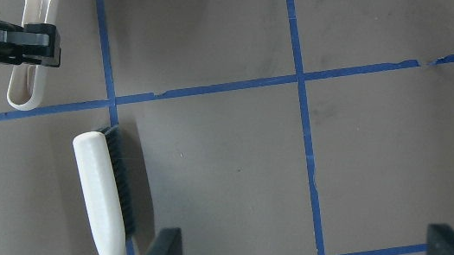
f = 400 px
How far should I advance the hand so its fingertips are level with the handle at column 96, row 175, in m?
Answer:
Looking down the gripper's axis, the fingertips are behind the handle at column 96, row 175 by 0.297 meters.
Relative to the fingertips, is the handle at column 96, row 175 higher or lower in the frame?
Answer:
The handle at column 96, row 175 is higher in the frame.
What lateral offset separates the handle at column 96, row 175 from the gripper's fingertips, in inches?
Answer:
The lateral offset of the handle at column 96, row 175 from the gripper fingertips is 8.5 inches to the left.
